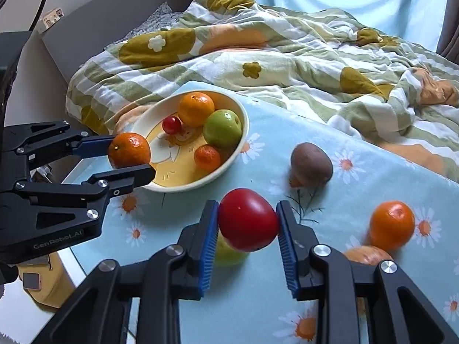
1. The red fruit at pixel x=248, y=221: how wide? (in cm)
2.8 cm
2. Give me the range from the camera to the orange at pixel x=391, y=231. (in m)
0.191 m
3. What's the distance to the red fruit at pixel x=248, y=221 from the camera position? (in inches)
4.1 in
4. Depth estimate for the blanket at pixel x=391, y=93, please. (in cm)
55.0 cm
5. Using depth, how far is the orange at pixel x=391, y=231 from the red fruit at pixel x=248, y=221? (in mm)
182 mm
